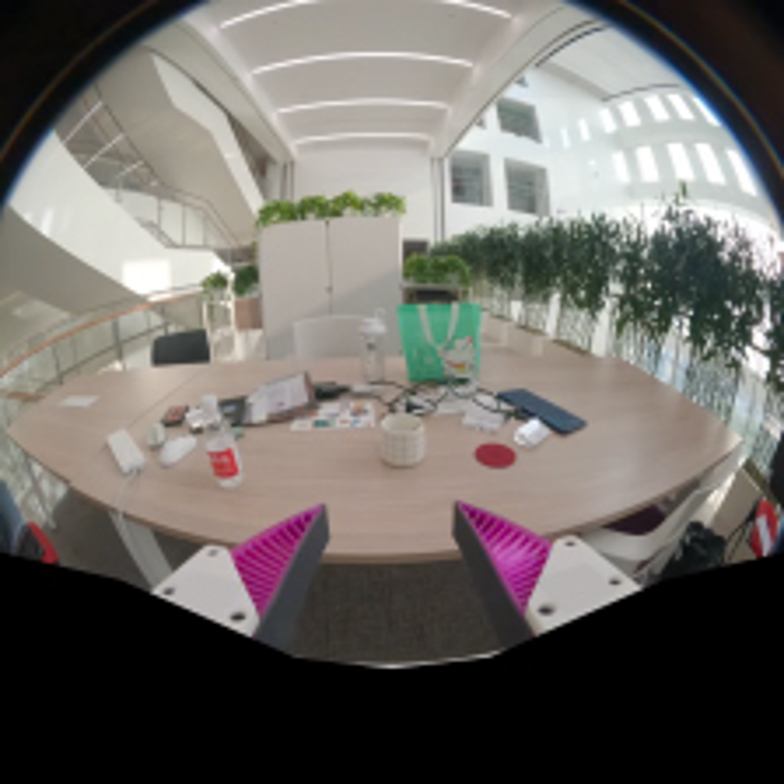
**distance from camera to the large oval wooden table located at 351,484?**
Estimated at 52.4 cm.

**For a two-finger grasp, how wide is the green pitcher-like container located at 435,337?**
22.5 cm or so.

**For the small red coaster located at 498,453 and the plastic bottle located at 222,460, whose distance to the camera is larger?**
The small red coaster is further.

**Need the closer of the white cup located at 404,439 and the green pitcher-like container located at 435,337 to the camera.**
the white cup

